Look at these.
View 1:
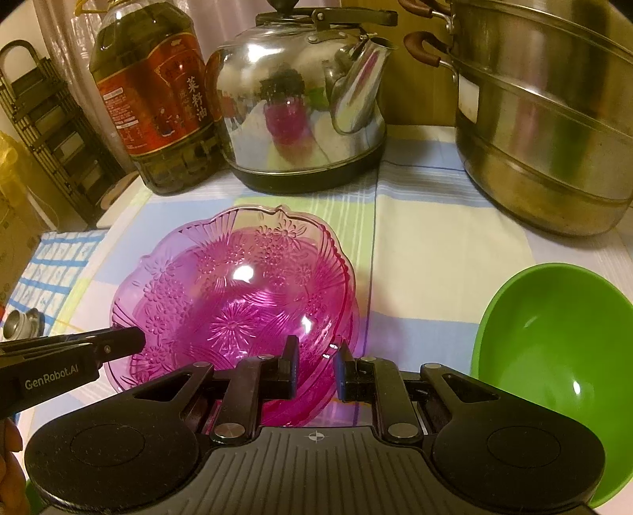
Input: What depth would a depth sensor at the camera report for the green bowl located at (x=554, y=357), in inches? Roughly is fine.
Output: 6
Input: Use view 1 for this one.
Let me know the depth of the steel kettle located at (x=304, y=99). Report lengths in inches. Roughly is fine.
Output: 10
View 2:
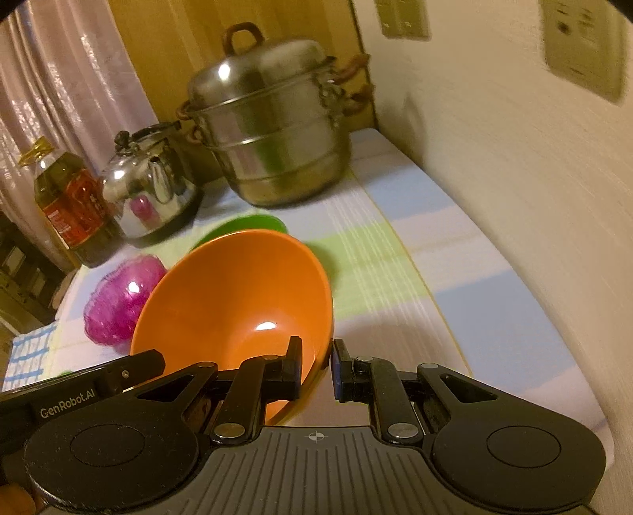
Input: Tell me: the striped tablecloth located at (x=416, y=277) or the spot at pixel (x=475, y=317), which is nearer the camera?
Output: spot at pixel (x=475, y=317)
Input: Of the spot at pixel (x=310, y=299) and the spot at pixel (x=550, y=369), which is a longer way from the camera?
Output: spot at pixel (x=550, y=369)
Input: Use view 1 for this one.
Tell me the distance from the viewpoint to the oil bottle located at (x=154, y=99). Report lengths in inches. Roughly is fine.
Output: 11
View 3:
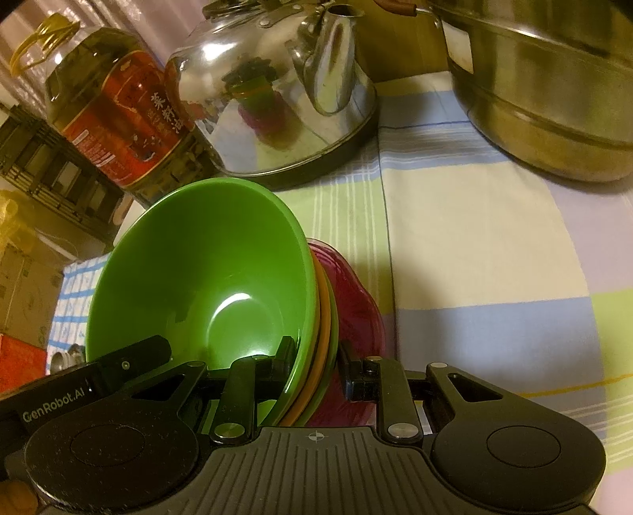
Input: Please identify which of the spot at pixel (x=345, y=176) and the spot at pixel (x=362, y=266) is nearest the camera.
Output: spot at pixel (x=362, y=266)
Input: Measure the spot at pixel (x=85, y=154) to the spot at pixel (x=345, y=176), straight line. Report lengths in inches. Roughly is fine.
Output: 13
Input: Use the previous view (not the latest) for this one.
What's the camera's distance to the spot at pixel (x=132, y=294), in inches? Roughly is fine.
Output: 17
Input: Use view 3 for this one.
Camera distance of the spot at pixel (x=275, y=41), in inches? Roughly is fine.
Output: 7
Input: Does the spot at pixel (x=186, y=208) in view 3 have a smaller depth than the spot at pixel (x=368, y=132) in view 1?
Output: Yes.
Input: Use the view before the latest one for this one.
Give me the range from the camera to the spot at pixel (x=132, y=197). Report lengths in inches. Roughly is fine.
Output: 19
